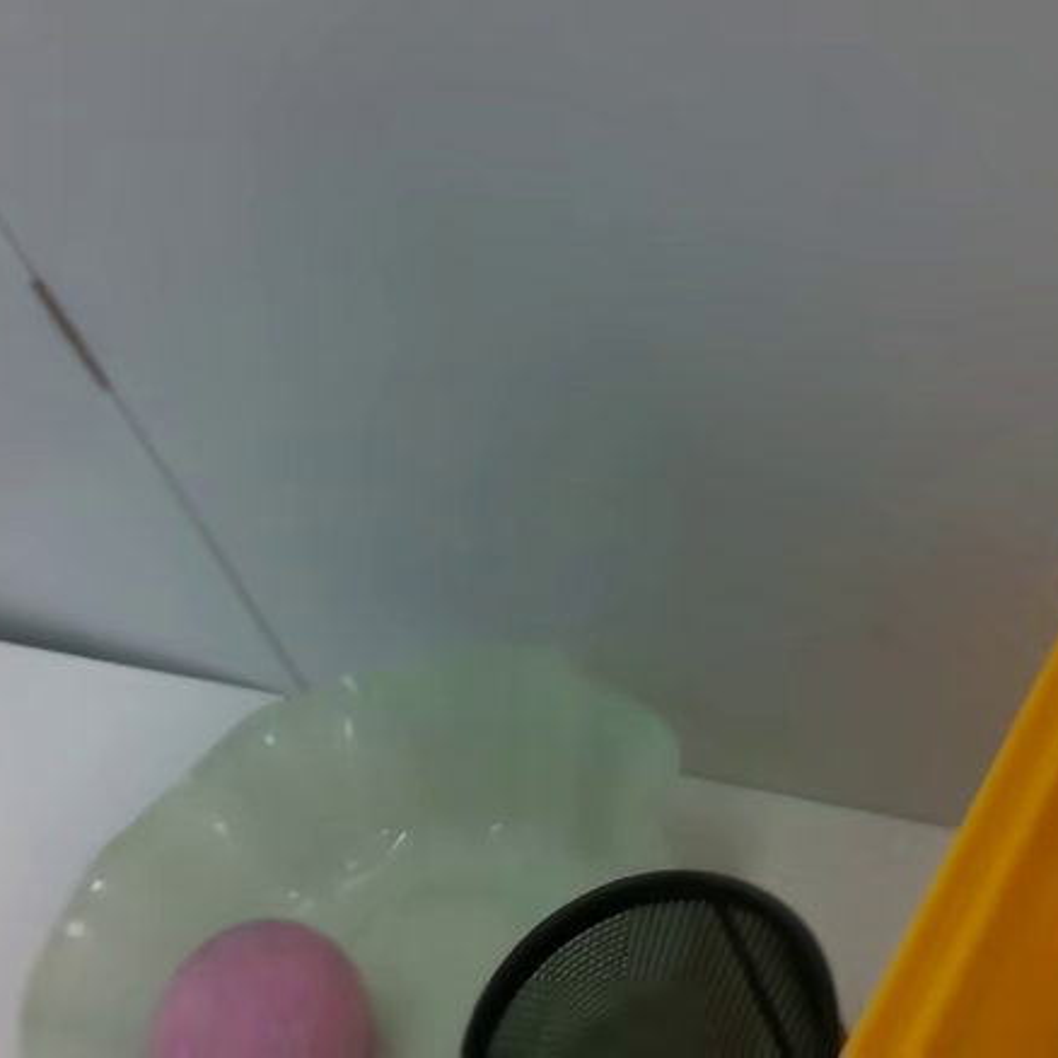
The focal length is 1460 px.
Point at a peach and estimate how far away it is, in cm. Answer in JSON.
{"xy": [264, 998], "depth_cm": 41.5}
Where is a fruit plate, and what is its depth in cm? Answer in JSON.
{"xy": [481, 771], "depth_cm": 50.3}
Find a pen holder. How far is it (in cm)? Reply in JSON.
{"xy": [660, 972], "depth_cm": 34.6}
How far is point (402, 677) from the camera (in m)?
0.515
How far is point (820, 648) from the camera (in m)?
0.423
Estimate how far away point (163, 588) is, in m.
0.630
